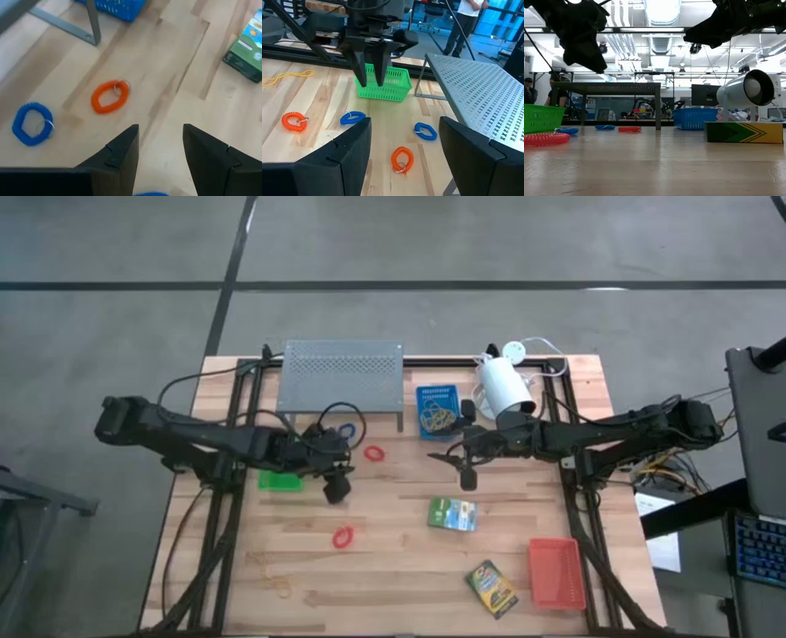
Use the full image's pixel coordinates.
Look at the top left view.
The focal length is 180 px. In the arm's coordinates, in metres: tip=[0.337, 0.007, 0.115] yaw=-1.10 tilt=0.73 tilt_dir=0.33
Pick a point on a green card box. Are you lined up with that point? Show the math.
Green card box: pixel (257, 46)
Where the gripper would land if lowered straight down: (141, 150)
Gap right in the image ≈ 0.185 m
Gap up in the image ≈ 0.164 m
Image right, in the arm's axes = (cos(yaw), sin(yaw)) = (cos(-1.10), sin(-1.10)) = (0.454, -0.891)
Image up, in the arm's axes = (-sin(yaw), cos(yaw)) = (0.891, 0.454)
Move = gap right × image right + gap up × image up = 0.185 × (0.454, -0.891) + 0.164 × (0.891, 0.454) = (0.230, -0.090) m
Goal = tip + move = (0.337, 0.007) + (0.230, -0.090) = (0.567, -0.083) m
Length of the move = √(0.230² + (-0.090)²) = 0.247 m
Lined up (within 0.02 m)? 0.247 ≥ 0.02, so no
